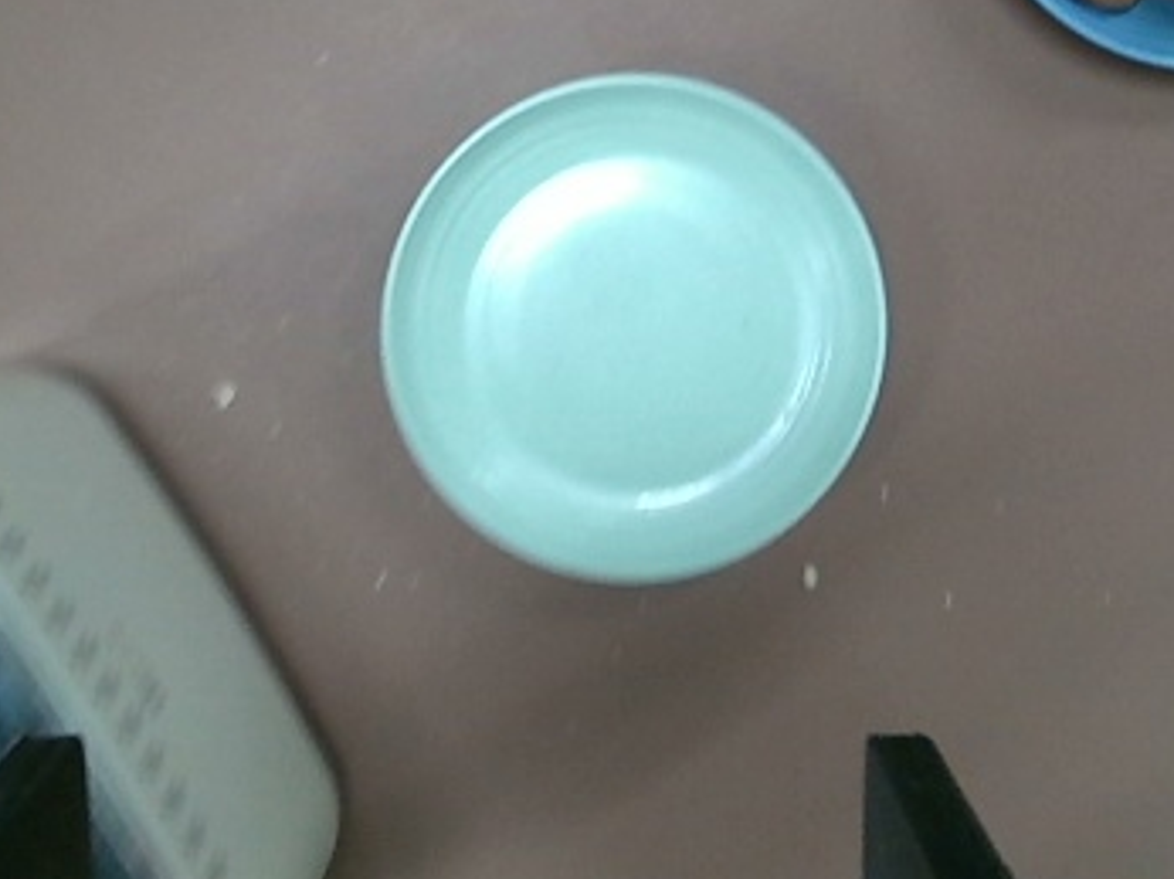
Q1. The mint-green plate at pixel x=632, y=320: how wide (cm)? Round it. Tell me briefly.
A1. Probably around 20 centimeters.

Q2. What's the camera depth reading for the mint-green plate at pixel x=632, y=320 (cm)? Round it. Tell me briefly.
A2. Estimated at 53 centimeters.

